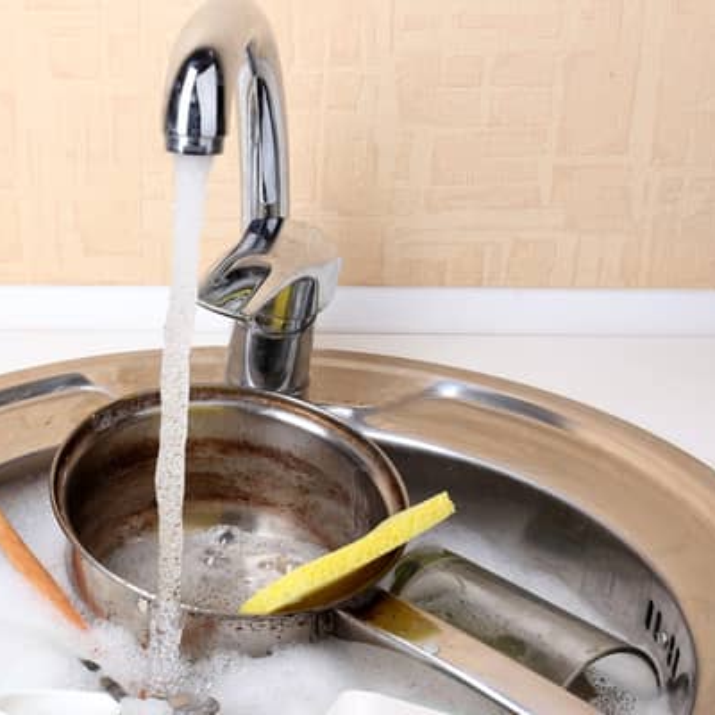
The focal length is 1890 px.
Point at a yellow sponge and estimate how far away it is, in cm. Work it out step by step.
Pixel: (349, 558)
Edge pixels: (242, 614), (451, 501)
Apparent size = sqrt((451 - 242)^2 + (614 - 501)^2) = 238 px
Actual size: about 9.5 cm
Distance = focal length * actual size / apparent size = 1890 * 9.5 / 238 = 75.4 cm
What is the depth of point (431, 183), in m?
0.924
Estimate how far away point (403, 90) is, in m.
0.905
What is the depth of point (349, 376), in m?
0.917
